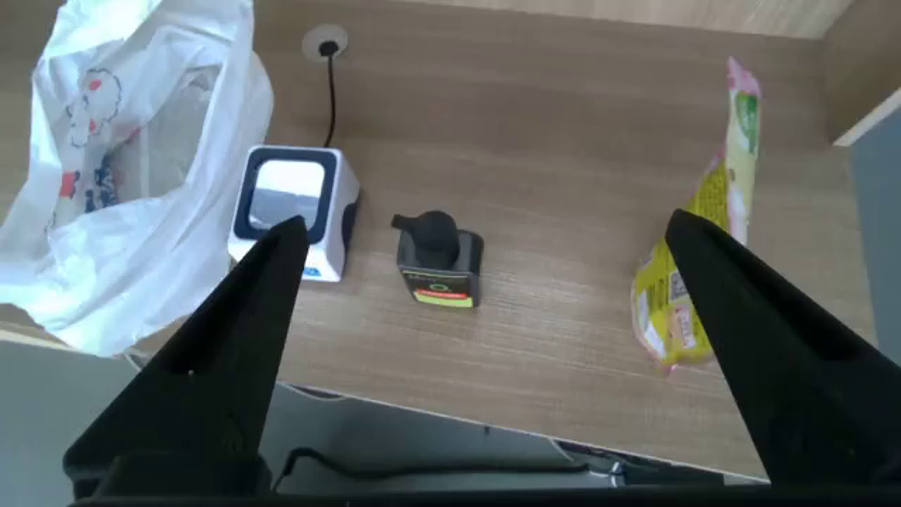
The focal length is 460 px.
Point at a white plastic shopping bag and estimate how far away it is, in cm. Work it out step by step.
Position in the image: (120, 155)
Endpoints: (30, 147), (238, 191)
Size in pixels = √((238 − 30)² + (191 − 147)²) = 213 px
Actual size ≈ 21.4 cm
Depth = focal length × actual size / size in pixels = 460 × 21.4 / 213 = 46.2 cm
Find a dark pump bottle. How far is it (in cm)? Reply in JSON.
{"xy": [439, 261], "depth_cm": 35.0}
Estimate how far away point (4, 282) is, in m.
0.335
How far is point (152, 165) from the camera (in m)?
0.506
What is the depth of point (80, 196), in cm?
47.4
